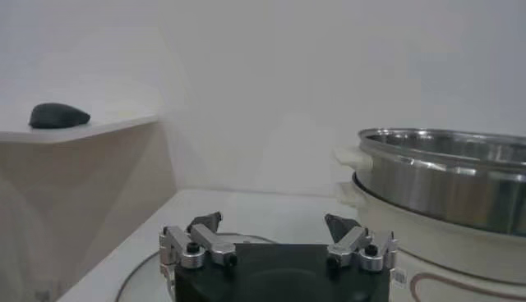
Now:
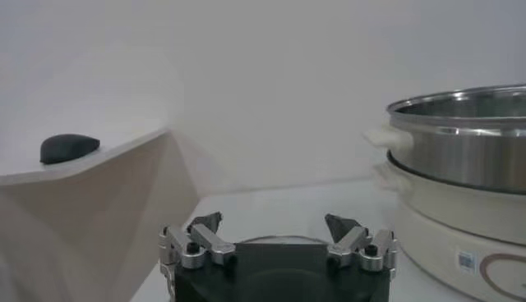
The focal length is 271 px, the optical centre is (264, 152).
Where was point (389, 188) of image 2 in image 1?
[349, 204]
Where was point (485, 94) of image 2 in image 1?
[445, 136]
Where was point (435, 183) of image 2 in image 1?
[386, 204]
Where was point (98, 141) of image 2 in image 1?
[88, 116]
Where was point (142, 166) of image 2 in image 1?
[127, 148]
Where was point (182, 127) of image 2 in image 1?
[172, 117]
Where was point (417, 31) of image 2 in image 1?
[404, 69]
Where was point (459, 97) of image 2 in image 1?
[422, 135]
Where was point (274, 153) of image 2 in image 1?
[256, 157]
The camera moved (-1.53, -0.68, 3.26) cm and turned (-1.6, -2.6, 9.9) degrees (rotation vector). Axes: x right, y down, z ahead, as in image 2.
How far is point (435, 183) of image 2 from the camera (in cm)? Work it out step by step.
In image 1: (386, 204)
Lens distortion: small
Without the rotation = (386, 204) rotated by (1.6, 2.6, -9.9) degrees = (407, 174)
Shift in x = 407 - 435 = -28 px
Pixels from centre = 407 - 264 = 143 px
Depth = (focal length × move right - pixels from centre × move ahead) / shift = (271 × (-1.53) - 143 × 3.26) / (-28) = (-414.63 - 466.18) / (-28) = -880.81 / (-28) = 31.5 cm
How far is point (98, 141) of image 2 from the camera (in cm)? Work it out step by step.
In image 1: (88, 116)
Lens distortion: small
Without the rotation = (88, 116) rotated by (1.6, 2.6, -9.9) degrees = (100, 138)
Shift in y = 138 - 141 = -3 px, too small to triangulate
Depth by eye ≈ 50.6 cm
